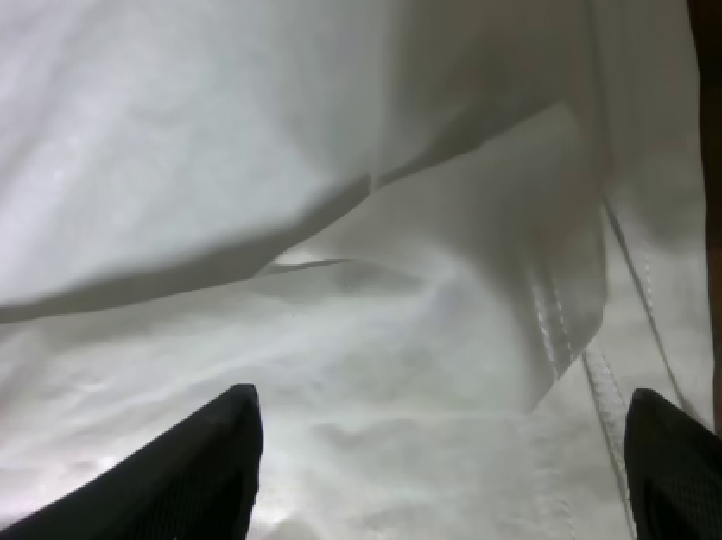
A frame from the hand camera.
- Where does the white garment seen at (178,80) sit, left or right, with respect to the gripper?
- left
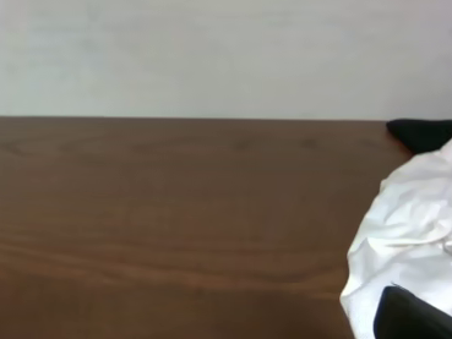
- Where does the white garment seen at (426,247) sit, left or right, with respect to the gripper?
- right
